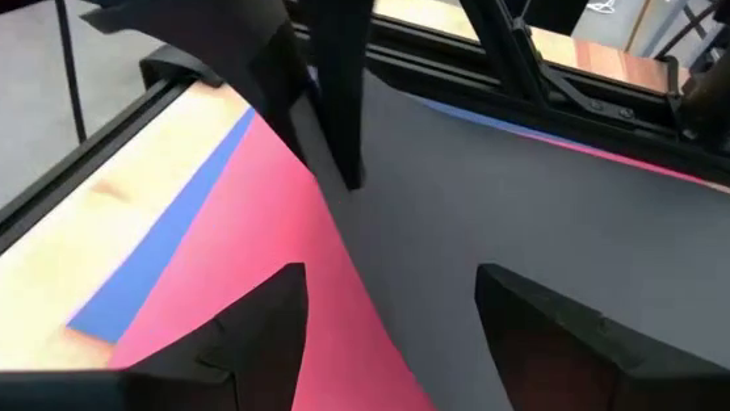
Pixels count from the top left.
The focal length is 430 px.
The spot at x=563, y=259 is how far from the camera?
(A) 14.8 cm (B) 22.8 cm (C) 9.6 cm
B
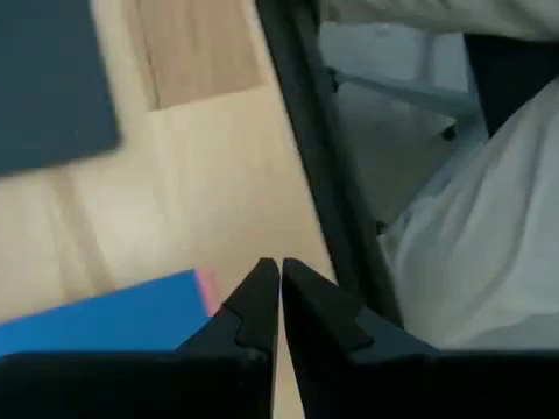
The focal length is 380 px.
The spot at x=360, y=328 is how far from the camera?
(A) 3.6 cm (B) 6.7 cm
B
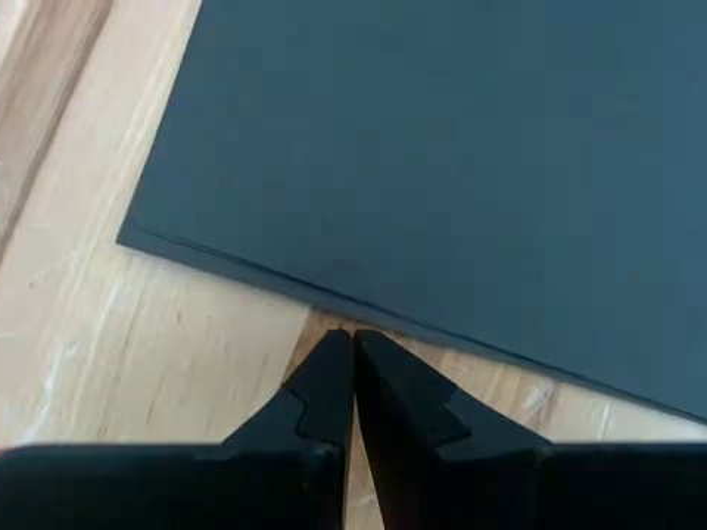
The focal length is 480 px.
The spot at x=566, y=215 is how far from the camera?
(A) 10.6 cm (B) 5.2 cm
A
